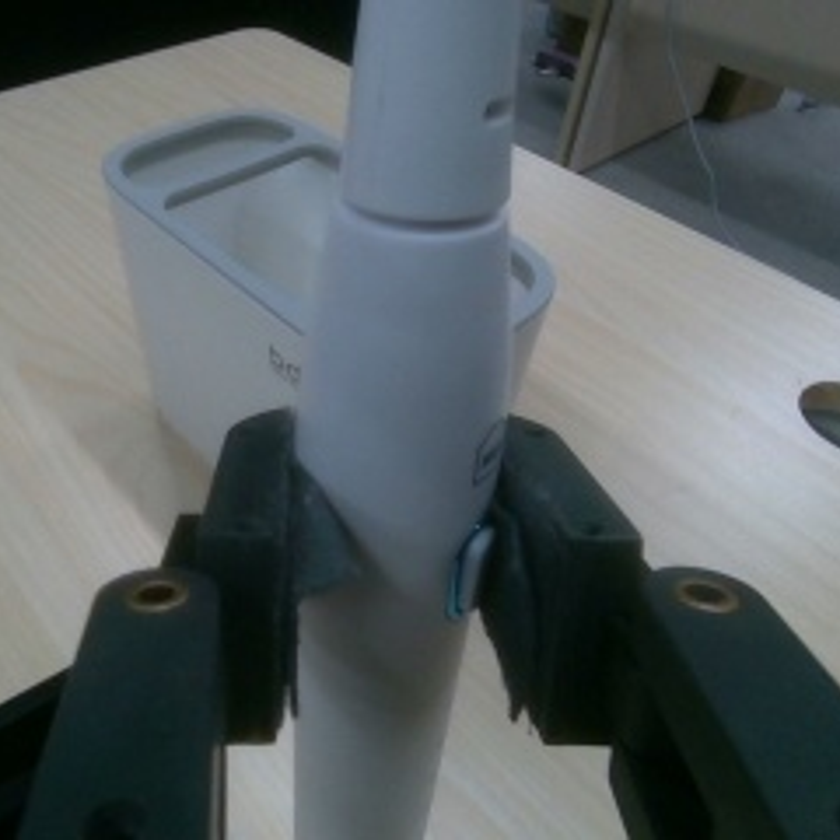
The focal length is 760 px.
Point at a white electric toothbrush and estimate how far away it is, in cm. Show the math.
Location: (404, 397)
Edge pixels: (298, 411), (500, 426)
Size in the image = √((500 − 298)² + (426 − 411)²) = 203 px
Physical size ≈ 2.3 cm
Distance = focal length × physical size / size in the image = 760 × 2.3 / 203 = 8.6 cm
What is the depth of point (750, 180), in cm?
177.8
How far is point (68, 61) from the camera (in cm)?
66.1
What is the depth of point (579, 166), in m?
1.76
